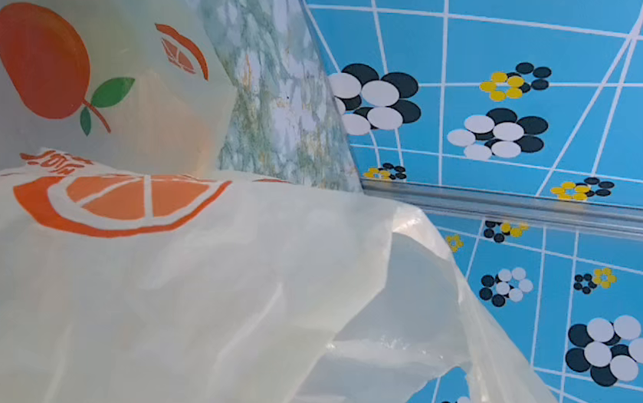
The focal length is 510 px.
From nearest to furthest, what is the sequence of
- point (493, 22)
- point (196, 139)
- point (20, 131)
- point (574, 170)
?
point (20, 131), point (196, 139), point (493, 22), point (574, 170)

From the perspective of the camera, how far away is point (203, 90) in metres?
0.28

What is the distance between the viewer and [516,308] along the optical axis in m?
0.87

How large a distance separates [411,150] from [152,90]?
67.1cm

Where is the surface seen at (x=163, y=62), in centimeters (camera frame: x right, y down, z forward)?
(-8.1, -6.6, 26.1)

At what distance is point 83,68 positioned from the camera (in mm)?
228

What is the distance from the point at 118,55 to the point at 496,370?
211mm

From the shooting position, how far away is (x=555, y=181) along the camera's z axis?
33.66 inches

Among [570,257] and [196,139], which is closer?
[196,139]

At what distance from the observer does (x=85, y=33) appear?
22.8 cm

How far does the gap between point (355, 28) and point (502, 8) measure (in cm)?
17.1

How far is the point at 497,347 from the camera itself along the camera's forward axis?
212 mm

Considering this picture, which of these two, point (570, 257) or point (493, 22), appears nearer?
point (493, 22)

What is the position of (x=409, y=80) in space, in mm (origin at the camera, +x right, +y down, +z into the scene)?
(117, -152, 741)

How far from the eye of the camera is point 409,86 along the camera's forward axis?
753 mm

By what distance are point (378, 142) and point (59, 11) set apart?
695 mm

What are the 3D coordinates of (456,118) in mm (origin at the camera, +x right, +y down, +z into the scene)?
(191, -109, 786)

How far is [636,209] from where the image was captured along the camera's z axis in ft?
2.82

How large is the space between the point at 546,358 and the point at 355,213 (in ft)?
2.50

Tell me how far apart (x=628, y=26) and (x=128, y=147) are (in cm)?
56.0

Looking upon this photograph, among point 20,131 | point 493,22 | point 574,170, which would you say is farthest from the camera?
point 574,170

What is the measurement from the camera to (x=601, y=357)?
2.656ft
